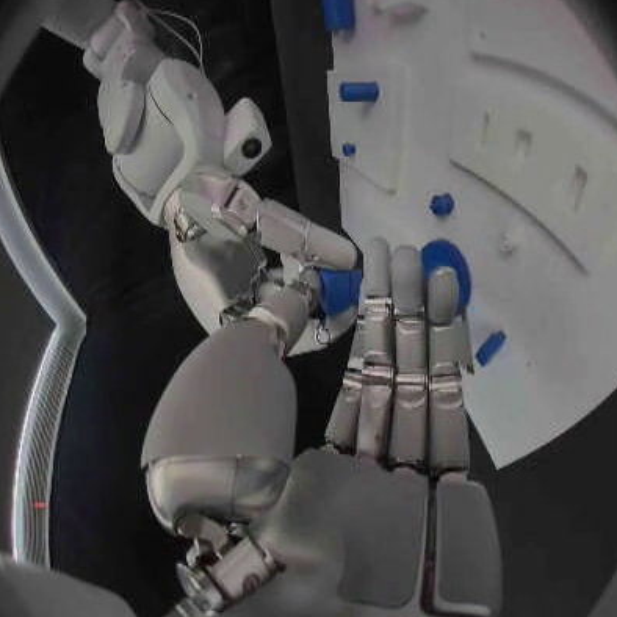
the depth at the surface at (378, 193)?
roughly 248 mm
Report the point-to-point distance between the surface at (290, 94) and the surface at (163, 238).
roughly 1283 mm
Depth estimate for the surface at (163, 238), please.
roughly 1291 mm
